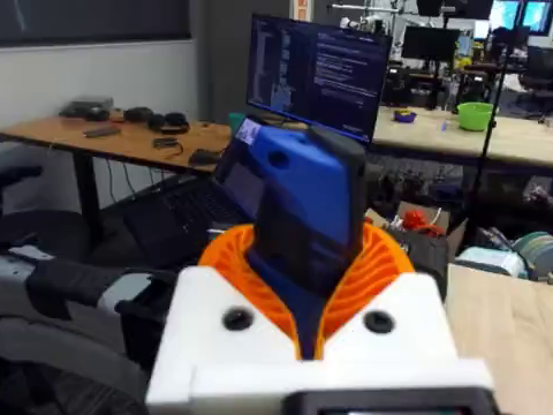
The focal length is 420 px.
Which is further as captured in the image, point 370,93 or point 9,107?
point 9,107

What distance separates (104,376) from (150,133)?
1.667 m

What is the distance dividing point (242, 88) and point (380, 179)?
1.306 m

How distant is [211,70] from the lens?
3411mm

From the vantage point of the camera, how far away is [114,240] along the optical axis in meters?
2.541

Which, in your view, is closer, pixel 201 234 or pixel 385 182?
pixel 201 234

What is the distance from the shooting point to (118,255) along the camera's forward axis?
2405 mm

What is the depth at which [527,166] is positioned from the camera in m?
1.883

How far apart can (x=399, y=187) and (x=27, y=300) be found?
8.084 ft

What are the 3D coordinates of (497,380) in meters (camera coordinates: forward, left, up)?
(0.560, -0.299, -0.235)

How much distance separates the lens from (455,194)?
2.726 meters

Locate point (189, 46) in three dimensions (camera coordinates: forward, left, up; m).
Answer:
(3.284, 0.672, 1.250)

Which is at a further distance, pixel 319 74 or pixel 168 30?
pixel 168 30

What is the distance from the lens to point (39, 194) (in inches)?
91.49

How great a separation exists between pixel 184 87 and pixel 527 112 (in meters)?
4.691

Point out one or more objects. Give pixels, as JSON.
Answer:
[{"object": "blue handle", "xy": [307, 208]}]

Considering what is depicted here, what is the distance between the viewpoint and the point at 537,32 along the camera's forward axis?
5.742 metres

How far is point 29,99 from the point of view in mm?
2162
